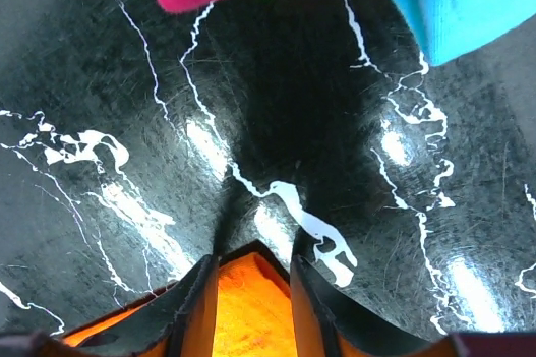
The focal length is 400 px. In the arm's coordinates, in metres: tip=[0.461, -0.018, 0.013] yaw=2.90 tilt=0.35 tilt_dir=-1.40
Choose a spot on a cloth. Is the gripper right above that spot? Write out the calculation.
Cloth: at (458, 7)
Going straight down, the gripper lands at: (254, 259)
Error right in the picture ≈ 0.047 m
Error up in the picture ≈ 0.088 m
Picture right, in the arm's axes = (cos(yaw), sin(yaw)) = (cos(2.90), sin(2.90)) = (-0.971, 0.239)
Picture up, in the arm's axes = (-sin(yaw), cos(yaw)) = (-0.239, -0.971)
Move = error right · picture right + error up · picture up = 0.047 · (-0.971, 0.239) + 0.088 · (-0.239, -0.971) = (-0.067, -0.074) m
Target = tip + move = (0.461, -0.018) + (-0.067, -0.074) = (0.394, -0.092) m
Length of the move = √((-0.067)² + (-0.074)²) = 0.100 m
Lined up (within 0.02 m)? 0.100 ≥ 0.02, so no
